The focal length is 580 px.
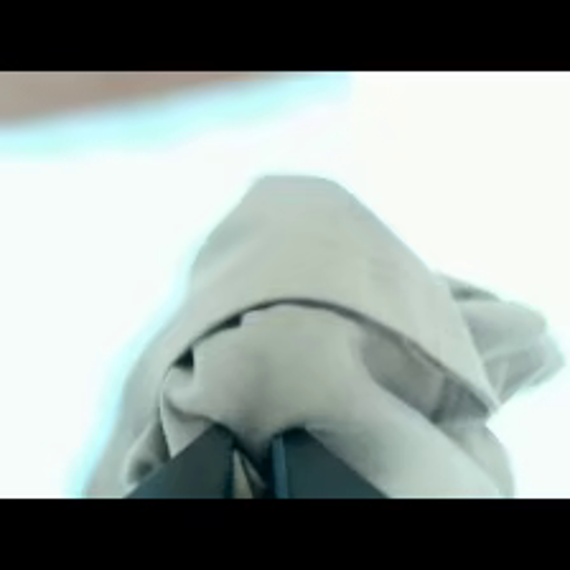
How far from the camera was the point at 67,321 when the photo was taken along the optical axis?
0.441m

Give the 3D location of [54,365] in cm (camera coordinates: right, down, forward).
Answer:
(-14.4, 3.6, 43.5)

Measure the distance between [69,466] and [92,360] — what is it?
7.8 cm

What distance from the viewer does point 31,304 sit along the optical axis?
440mm

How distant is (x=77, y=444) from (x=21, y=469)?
4.4cm

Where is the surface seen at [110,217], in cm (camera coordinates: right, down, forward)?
(-10.7, -7.8, 45.6)

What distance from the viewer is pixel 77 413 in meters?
0.427

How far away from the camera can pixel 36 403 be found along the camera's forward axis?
16.86 inches

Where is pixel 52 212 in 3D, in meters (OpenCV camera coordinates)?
(-0.154, -0.082, 0.461)

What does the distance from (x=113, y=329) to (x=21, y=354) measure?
7.1 cm

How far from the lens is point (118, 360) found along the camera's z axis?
43.1 cm

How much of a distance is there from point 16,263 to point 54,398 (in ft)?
0.363

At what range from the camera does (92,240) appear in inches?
17.86

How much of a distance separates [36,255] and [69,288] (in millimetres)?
39

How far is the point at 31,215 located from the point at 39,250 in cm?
3.1

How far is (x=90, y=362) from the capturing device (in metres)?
0.433

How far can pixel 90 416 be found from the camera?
0.425m

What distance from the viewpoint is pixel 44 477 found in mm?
422
